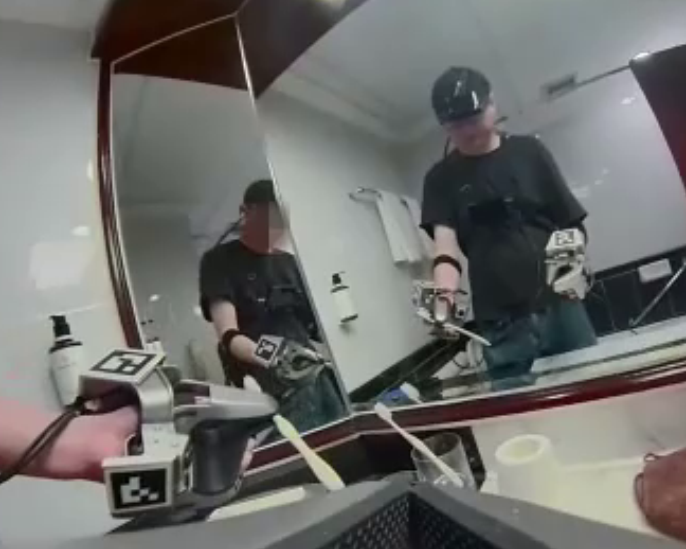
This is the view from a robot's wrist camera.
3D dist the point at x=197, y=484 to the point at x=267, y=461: 36 centimetres.
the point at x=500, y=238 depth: 91 centimetres.
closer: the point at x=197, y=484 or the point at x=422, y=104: The point at x=197, y=484.
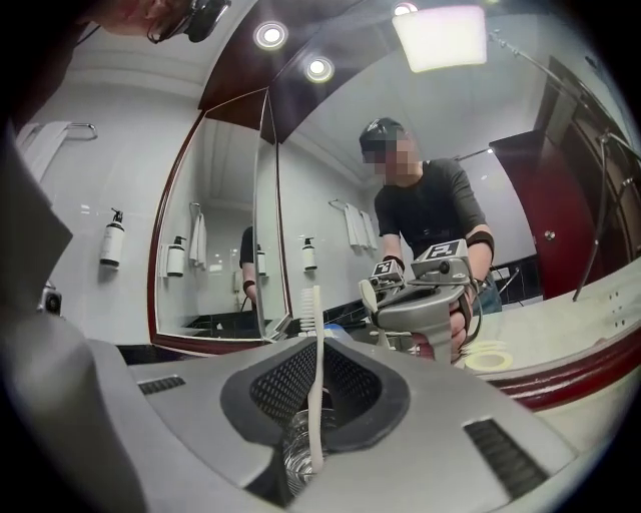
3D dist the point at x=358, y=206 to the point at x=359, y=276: 72 centimetres.
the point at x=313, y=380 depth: 9 centimetres.
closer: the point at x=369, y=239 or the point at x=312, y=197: The point at x=312, y=197.
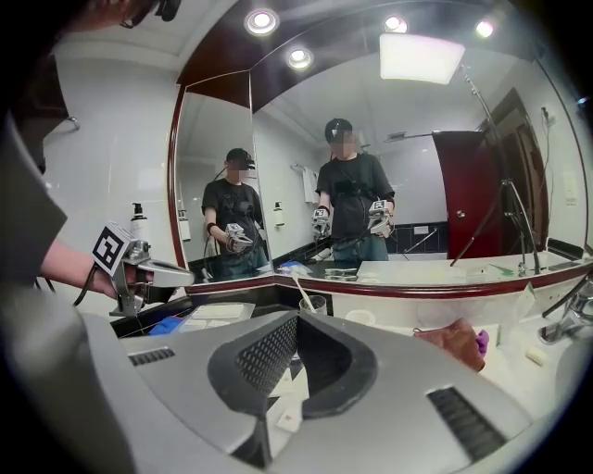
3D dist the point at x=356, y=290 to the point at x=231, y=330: 36 centimetres.
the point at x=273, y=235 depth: 96 centimetres.
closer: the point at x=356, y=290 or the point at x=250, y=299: The point at x=356, y=290.
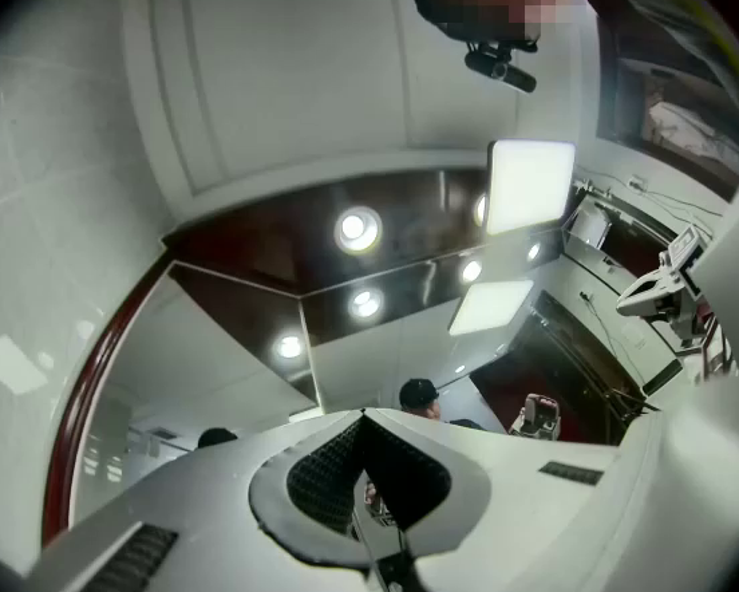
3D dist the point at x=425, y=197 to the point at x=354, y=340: 84 centimetres.
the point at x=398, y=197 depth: 56 centimetres.
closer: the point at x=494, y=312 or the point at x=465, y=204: The point at x=465, y=204.
